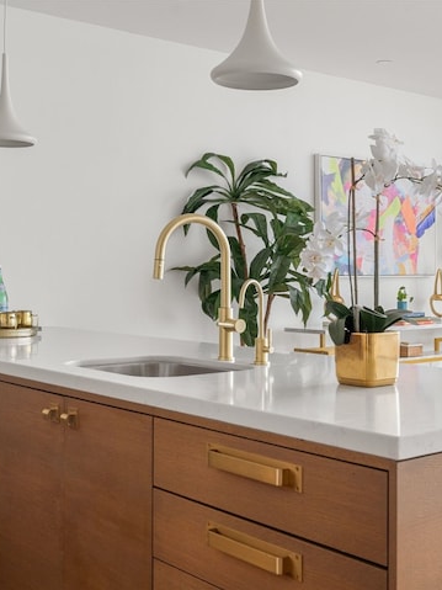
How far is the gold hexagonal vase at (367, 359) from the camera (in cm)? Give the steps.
Edge pixels: (334, 358), (399, 358)
Physical span ≈ 13.8 cm
Span in pixels = 399 - 334 = 65 px
Focal length ≈ 840 px
Depth = focal length · physical span / span in pixels = 840 · 13.8 / 65 = 178.3 cm
